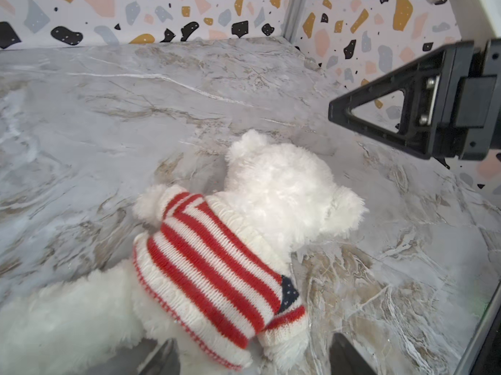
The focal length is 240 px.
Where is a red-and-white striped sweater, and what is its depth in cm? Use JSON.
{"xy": [214, 274], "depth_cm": 17.5}
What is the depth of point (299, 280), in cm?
28.4
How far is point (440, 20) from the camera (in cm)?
49.7
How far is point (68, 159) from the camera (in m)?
0.30
